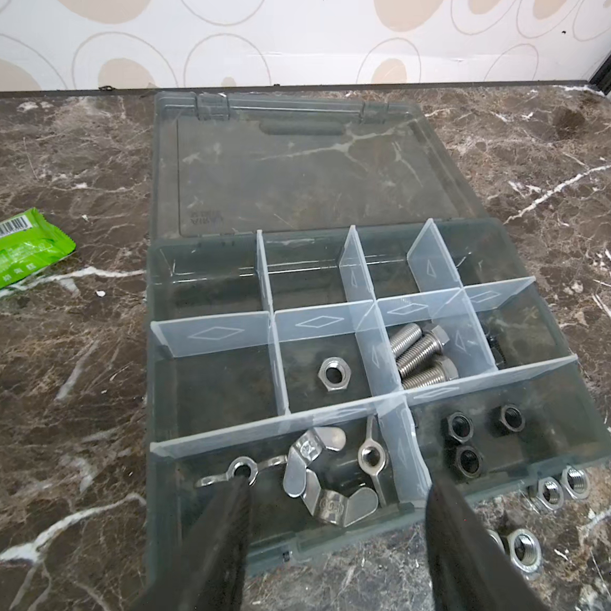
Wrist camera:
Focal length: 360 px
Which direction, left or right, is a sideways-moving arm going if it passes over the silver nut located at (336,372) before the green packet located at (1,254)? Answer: left
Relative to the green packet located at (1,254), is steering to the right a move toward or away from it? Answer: away from
